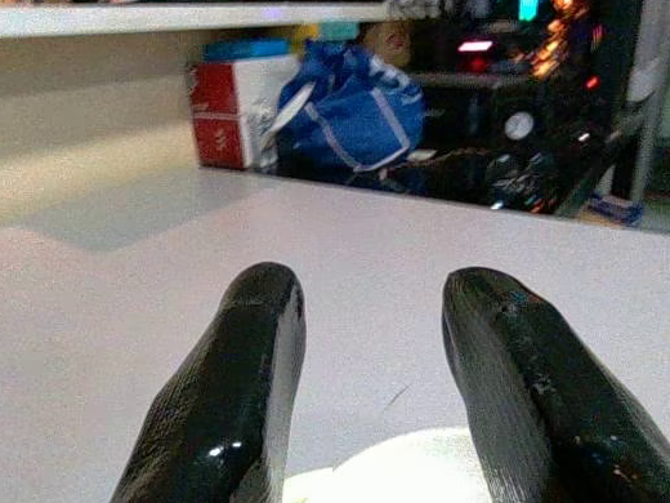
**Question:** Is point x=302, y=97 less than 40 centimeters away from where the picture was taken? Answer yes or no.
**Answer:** no

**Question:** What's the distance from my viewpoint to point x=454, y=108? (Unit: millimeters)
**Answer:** It's roughly 1022 millimeters from the lens.

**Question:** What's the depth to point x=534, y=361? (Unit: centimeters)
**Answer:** Roughly 6.7 centimeters.

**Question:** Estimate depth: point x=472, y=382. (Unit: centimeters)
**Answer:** 8.8 centimeters from the camera.

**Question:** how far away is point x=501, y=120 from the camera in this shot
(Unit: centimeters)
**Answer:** Roughly 95.0 centimeters from the viewpoint.

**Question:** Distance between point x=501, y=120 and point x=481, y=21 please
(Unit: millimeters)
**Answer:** About 366 millimeters.

